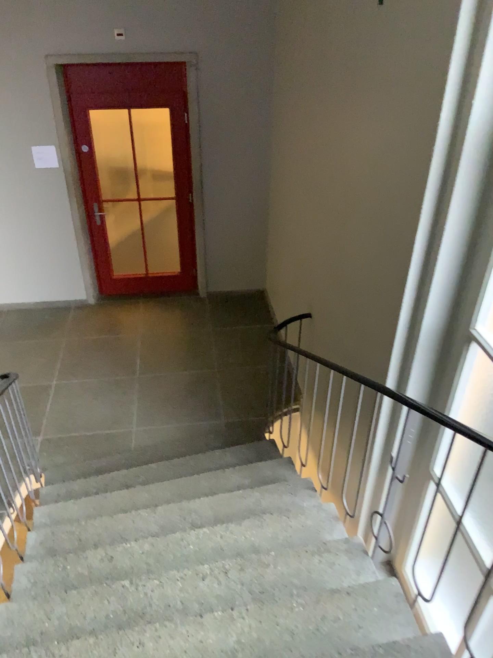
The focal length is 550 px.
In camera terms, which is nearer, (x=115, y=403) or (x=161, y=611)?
(x=161, y=611)

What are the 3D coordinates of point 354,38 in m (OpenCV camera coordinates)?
(0.56, -1.46, 2.82)

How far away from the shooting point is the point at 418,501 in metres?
2.91

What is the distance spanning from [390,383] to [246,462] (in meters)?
1.43

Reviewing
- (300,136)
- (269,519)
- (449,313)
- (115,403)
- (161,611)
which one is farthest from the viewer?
(115,403)

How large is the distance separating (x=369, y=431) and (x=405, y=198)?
113cm

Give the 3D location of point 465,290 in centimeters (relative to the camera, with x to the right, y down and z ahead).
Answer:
(95, -14, 236)

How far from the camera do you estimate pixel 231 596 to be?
2.26 meters

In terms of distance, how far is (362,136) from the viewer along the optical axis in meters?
2.83

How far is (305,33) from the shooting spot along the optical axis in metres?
3.81

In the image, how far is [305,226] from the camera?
4.17 meters

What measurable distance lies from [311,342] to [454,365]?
5.70ft

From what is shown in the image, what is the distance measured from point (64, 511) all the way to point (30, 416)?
1.37 meters

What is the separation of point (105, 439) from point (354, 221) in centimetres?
255

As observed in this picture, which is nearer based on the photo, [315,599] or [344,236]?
[315,599]

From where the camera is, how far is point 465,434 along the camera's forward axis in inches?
84.1

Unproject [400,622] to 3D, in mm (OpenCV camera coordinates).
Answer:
(569, 1100, 2006)

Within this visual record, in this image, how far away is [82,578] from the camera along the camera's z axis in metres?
2.48

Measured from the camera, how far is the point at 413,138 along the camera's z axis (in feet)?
7.31

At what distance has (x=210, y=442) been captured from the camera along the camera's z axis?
423cm

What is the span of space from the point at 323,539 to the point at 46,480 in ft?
6.62

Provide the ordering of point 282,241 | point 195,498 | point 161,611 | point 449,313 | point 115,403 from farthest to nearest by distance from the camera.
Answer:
point 282,241, point 115,403, point 195,498, point 449,313, point 161,611

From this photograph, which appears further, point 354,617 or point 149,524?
point 149,524
